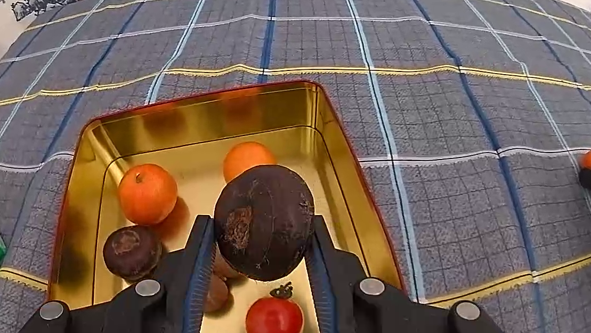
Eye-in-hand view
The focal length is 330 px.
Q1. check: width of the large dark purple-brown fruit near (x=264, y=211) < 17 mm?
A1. no

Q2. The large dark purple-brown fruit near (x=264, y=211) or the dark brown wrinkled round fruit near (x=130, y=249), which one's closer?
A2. large dark purple-brown fruit

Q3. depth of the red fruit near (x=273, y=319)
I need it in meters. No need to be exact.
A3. 0.14

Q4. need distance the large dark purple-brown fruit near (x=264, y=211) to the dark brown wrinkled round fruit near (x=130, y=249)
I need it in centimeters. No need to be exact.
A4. 12

